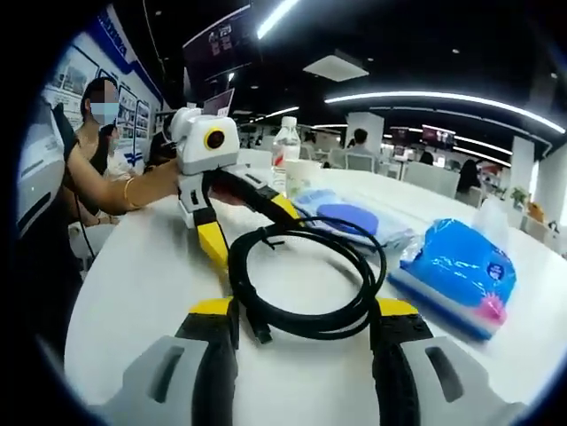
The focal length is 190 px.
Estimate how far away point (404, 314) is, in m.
0.076
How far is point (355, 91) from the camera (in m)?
3.861
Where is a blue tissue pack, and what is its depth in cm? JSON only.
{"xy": [452, 268], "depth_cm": 11.5}
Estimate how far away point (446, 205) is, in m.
0.561
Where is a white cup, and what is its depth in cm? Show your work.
Pixel: (302, 172)
Edges: (286, 179), (314, 179)
Size in pixels = 314 - 286 = 28 px
Actual size ≈ 5.4 cm
Distance = focal length · actual size / size in pixels = 190 · 5.4 / 28 = 36.6 cm
